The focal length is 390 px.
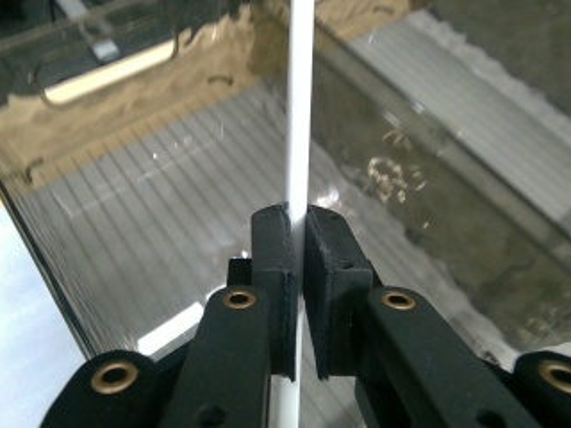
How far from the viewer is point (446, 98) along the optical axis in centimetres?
29.7

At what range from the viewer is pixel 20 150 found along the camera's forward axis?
0.713 ft

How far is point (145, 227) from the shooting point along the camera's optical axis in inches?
8.69

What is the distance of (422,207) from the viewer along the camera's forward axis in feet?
0.663

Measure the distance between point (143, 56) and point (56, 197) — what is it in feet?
0.328

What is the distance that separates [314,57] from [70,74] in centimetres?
13.4

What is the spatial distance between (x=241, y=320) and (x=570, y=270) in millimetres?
155

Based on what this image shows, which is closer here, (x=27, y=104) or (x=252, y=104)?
(x=27, y=104)

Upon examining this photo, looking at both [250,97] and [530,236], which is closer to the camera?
[530,236]

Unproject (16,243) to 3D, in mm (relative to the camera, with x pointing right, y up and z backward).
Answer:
(-153, -17, -209)

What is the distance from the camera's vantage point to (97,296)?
0.657 feet

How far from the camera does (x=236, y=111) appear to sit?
268mm

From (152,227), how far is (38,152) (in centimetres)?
8.6

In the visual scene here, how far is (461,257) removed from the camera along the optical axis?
0.206 m

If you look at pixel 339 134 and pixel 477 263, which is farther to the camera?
pixel 339 134

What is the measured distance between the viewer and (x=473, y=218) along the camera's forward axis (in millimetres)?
180

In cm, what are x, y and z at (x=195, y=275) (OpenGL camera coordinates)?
(-5.0, -3.4, -21.1)
